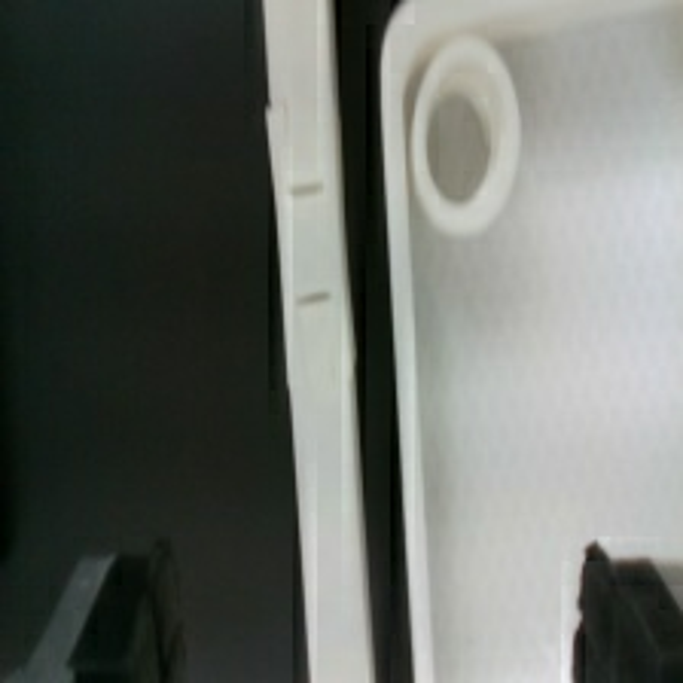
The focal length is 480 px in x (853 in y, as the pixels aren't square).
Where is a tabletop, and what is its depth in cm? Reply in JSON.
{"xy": [535, 397], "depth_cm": 18.1}
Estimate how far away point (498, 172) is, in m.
0.17
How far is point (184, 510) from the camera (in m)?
0.20
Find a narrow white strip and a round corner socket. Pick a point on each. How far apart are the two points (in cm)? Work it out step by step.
Narrow white strip: pixel (306, 367), depth: about 16.0 cm
Round corner socket: pixel (464, 138), depth: about 17.8 cm
Difference across the image: about 7.4 cm
Depth difference = 17.8 - 16.0 = 1.8 cm
Total distance = sqrt(difference across the image^2 + depth difference^2) = sqrt(7.4^2 + 1.8^2) = 7.6 cm
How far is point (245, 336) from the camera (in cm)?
18.9
